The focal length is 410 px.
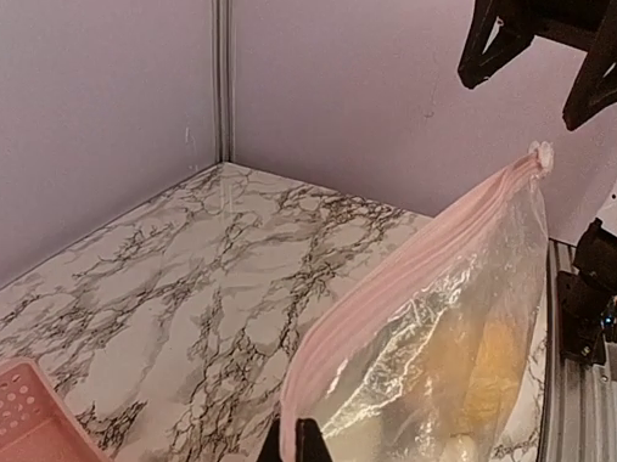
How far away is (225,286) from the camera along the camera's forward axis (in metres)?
0.542

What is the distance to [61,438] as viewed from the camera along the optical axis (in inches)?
12.43

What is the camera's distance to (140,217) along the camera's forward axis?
687mm

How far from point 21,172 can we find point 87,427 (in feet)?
1.282

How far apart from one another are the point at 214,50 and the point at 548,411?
86.6 centimetres

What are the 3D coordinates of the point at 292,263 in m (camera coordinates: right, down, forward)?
(-0.023, 0.047, 0.597)

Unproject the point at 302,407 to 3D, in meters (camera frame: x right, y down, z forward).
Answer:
(-0.001, 0.043, 0.093)

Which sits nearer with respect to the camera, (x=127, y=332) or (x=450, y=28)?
(x=127, y=332)

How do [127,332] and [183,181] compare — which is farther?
[183,181]

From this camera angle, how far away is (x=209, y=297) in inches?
20.56

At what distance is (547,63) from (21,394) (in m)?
0.833

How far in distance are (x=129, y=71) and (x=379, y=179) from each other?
0.512 metres

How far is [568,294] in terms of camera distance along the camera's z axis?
50.6 centimetres

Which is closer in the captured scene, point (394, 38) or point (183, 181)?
point (394, 38)

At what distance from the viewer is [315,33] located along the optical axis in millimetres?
721

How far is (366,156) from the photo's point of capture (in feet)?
2.592

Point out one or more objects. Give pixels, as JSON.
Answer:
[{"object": "narrow pink-tinted press-seal zipper strip", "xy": [405, 275]}]

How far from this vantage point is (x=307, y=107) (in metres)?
0.802
